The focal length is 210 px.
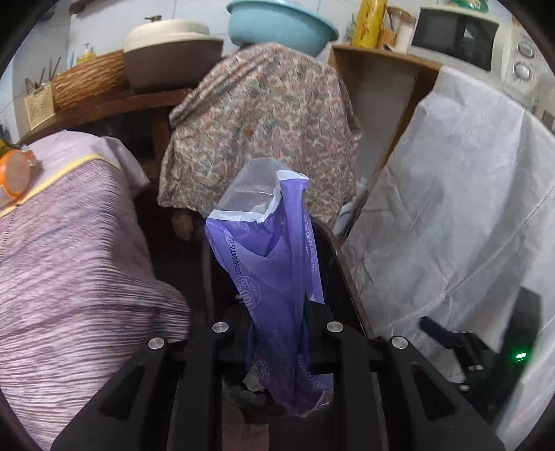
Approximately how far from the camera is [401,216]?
39.8 centimetres

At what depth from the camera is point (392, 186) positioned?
426 millimetres

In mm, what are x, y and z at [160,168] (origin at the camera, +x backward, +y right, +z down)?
(-531, -342, -187)

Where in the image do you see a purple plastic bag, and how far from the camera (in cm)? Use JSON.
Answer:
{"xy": [271, 264], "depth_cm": 8.4}

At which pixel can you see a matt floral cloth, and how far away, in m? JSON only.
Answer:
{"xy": [264, 132], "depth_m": 0.498}

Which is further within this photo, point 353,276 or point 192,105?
point 353,276

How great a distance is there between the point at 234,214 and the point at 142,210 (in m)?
0.709

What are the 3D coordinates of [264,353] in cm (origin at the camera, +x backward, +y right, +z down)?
(-8.9, -0.7, 5.7)

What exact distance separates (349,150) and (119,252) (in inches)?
25.20

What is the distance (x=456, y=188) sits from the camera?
0.263 metres

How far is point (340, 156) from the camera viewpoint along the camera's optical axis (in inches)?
23.30

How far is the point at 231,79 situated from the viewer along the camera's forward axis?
37.7cm

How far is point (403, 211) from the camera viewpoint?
15.37 inches

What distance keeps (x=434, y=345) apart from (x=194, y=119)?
2.389ft

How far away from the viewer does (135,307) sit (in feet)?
0.332

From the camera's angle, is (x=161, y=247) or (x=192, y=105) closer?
(x=192, y=105)

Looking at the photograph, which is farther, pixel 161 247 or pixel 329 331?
pixel 161 247

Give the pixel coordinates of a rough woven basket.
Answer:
[90,82]

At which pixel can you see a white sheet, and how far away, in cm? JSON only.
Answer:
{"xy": [451, 194], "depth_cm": 27.3}

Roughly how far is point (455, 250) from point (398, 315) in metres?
0.200

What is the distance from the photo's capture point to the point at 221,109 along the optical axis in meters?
0.423
